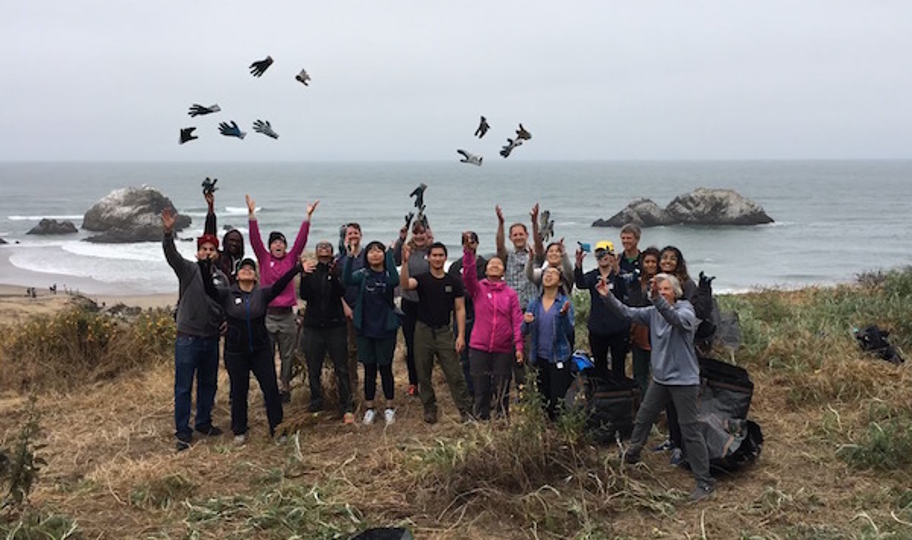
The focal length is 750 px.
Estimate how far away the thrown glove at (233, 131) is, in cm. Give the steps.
Endpoints: (218, 128), (246, 133)
Real span: about 24.6 cm
Span in the image = sqrt((246 - 218)^2 + (133 - 128)^2) = 28 px
Distance from the camera = focal length * real span / span in the image = 750 * 24.6 / 28 = 658.9 cm
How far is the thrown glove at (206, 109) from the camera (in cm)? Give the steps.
Endpoints: (187, 112), (219, 107)
Real span: about 28.3 cm
Span in the image = sqrt((219 - 187)^2 + (112 - 107)^2) = 32 px
Distance from the camera = focal length * real span / span in the image = 750 * 28.3 / 32 = 663.3 cm
